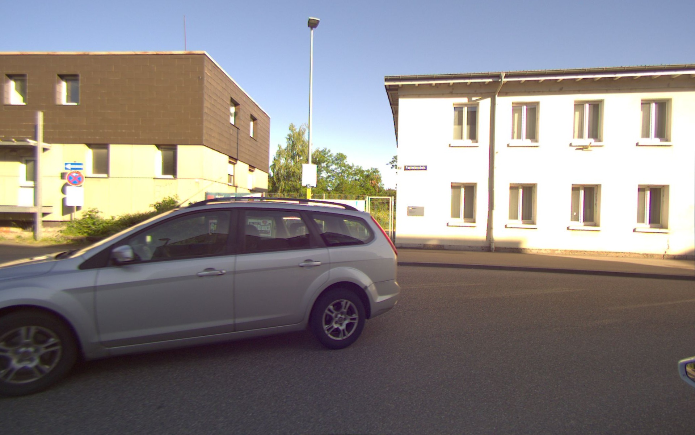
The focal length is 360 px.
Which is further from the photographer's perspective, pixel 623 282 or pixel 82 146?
pixel 82 146

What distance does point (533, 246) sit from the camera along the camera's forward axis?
44.9 feet

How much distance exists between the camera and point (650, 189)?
13450mm

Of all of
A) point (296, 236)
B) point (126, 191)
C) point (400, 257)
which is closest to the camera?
point (296, 236)

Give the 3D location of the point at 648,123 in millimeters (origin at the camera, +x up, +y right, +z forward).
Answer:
(3414, 11033, 13181)

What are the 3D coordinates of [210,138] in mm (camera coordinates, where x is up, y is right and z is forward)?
(3401, -6075, 15517)

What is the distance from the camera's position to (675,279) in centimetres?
886

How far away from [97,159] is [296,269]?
18.8m

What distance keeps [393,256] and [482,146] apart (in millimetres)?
11384

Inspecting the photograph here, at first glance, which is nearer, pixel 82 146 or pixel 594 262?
pixel 594 262

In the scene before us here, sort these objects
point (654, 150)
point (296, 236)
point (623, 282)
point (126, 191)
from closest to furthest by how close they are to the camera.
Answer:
point (296, 236), point (623, 282), point (654, 150), point (126, 191)

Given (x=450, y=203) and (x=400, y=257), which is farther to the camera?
(x=450, y=203)

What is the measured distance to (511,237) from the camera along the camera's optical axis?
1380 cm

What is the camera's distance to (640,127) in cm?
1341

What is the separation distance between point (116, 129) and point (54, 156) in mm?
2896

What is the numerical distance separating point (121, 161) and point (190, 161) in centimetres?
297

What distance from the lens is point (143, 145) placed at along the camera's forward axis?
48.7ft

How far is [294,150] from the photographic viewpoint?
50.1 m

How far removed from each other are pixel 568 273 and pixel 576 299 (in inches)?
129

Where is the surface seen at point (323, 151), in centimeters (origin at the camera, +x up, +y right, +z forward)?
(890, -359, 4833)

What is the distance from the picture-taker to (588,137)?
1346 centimetres

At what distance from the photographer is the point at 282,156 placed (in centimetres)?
4940

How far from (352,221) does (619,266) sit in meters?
9.82
